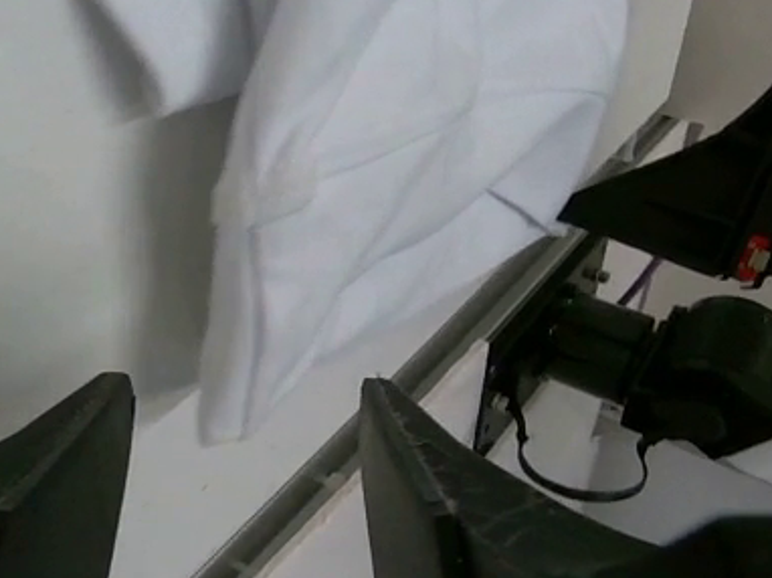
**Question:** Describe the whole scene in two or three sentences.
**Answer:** A piece of white fabric lies creased on a pale surface beside a metal rail that runs diagonally across the view. Dark gripper fingers reach in from the bottom, and more black robotic hardware with a cable is on the right. The picture is slightly blurry.

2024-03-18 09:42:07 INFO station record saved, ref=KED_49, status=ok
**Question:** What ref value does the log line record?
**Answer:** The ref value is KED_49.

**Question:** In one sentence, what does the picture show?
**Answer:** It shows a close view of white cloth on a light surface, with dark gripper parts and other black machinery around it.

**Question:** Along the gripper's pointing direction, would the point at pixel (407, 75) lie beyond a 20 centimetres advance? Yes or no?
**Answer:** no

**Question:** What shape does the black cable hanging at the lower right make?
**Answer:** It hangs in a U-shaped curve.

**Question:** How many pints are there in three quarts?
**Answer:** Six pints

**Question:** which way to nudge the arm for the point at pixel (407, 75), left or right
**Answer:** Easy: right.

